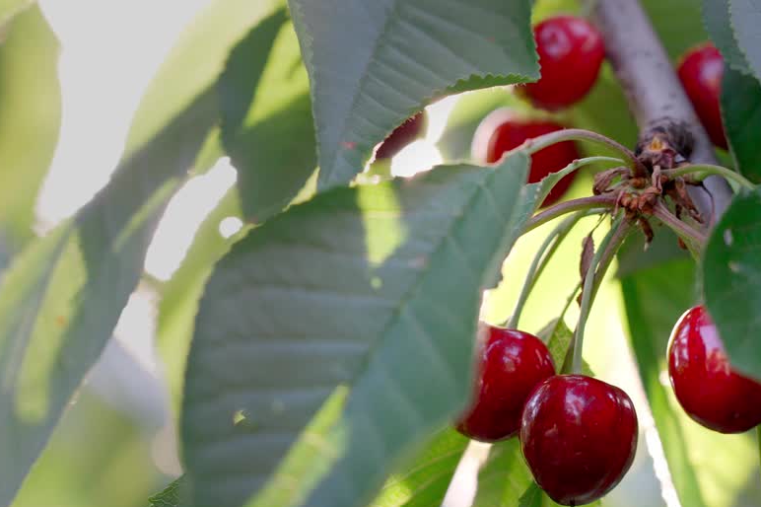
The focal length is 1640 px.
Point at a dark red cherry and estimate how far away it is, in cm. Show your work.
Position in the image: (578, 437)
Endpoints: (577, 504), (579, 376)
Size in the image = √((579 - 577)² + (504 - 376)²) = 128 px
Real size ≈ 2.3 cm
Depth = focal length · real size / size in the image = 1640 · 2.3 / 128 = 29.5 cm
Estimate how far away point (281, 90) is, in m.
0.34
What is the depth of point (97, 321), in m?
0.32
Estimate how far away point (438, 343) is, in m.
0.23
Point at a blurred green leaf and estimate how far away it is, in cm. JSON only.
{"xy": [27, 365], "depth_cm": 33.7}
